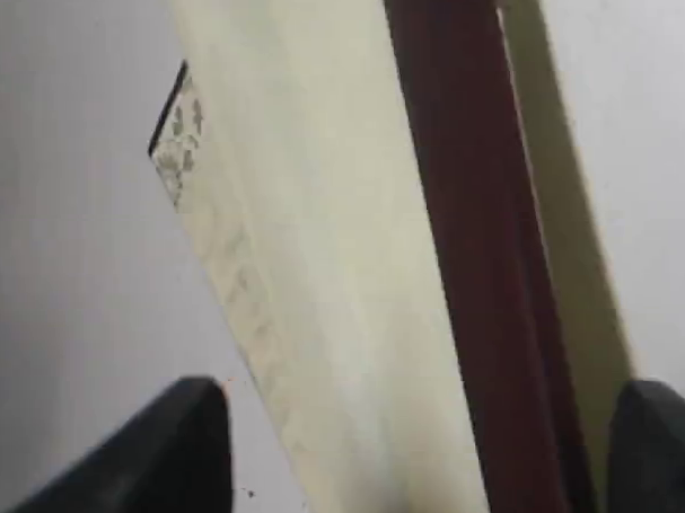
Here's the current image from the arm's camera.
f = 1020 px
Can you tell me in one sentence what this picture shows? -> A close-up, slightly blurry view of a long cream-coloured strip beside a dark reddish-brown strip on a pale surface, with dark blurred gripper tips at the lower corners.
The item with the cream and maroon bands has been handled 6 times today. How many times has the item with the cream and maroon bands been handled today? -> It has been handled 6 times today.
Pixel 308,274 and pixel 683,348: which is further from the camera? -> Pixel 308,274.
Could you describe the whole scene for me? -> Long cream and dark maroon bands run diagonally from the top of the view to the bottom, over a plain pale grey surface. A small patterned corner with a dark edge pokes out on the left side. Two dark, out-of-focus gripper tips show at the lower left and lower right.
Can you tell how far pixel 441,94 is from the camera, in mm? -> 144 mm.
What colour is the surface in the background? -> Pale grey
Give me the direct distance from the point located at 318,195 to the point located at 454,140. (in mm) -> 48 mm.
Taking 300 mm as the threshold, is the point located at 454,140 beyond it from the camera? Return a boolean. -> False
